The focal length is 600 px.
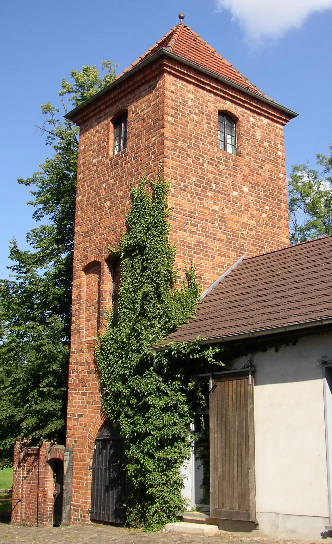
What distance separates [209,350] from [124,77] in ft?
23.4

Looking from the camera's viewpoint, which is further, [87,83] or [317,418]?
[87,83]

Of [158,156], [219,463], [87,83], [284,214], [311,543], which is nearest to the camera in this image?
[311,543]

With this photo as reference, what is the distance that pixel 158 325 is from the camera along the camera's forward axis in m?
11.3

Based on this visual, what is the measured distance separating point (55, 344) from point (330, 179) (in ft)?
46.3

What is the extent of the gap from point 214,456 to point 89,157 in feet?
27.1

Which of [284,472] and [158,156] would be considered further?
[158,156]

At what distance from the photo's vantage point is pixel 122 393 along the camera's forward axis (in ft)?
37.7

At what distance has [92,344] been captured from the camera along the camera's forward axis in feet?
42.9

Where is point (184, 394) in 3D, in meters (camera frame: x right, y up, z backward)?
(0.33, -2.17, -10.62)

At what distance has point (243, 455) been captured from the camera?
30.7 feet

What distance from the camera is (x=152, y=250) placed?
11812mm

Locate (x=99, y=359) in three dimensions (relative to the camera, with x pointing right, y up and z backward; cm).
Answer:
(-139, -182, -1245)

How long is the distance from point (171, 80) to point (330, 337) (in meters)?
7.18

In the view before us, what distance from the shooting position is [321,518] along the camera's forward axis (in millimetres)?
8102

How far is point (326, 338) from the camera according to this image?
8656 millimetres

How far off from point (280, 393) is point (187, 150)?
609cm

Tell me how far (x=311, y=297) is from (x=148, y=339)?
10.9ft

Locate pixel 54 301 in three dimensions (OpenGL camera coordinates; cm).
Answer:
(-343, -90, -1844)

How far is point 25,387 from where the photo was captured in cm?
1541

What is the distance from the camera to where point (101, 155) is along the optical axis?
14.5 m

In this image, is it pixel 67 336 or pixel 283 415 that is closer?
pixel 283 415

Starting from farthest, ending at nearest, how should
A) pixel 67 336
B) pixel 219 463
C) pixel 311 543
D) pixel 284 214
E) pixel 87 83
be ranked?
pixel 87 83 > pixel 67 336 > pixel 284 214 > pixel 219 463 > pixel 311 543
